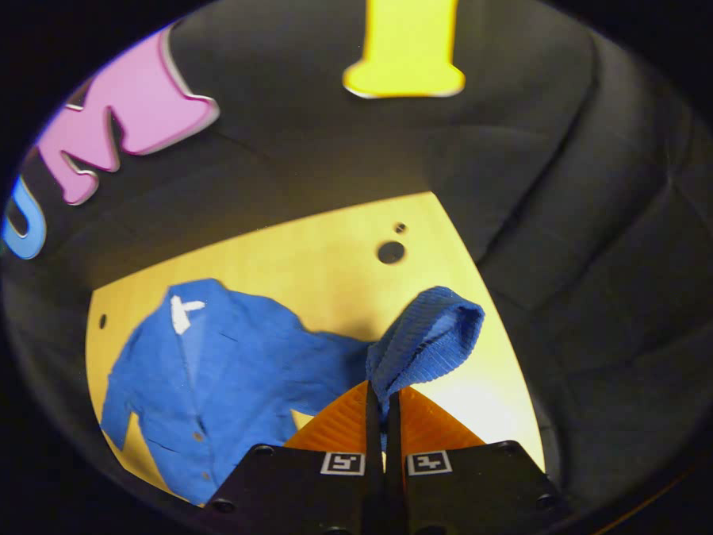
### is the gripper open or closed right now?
Closed, pinching blue fabric

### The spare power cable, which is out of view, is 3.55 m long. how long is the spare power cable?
The spare power cable is 3.55 m long.

### Checking: how far is pixel 277,415 from the blue buttoned cardigan at 213,375? In inches, please. Reply in plain English.
About 5.4 in, straight-line.

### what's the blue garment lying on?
The blue garment is lying on a yellowish tabletop.

### the depth at the blue buttoned cardigan at 213,375? In inches, please. Reply in plain English.
About 13.5 in from the camera.

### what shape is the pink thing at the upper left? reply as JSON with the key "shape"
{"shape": "letter M"}

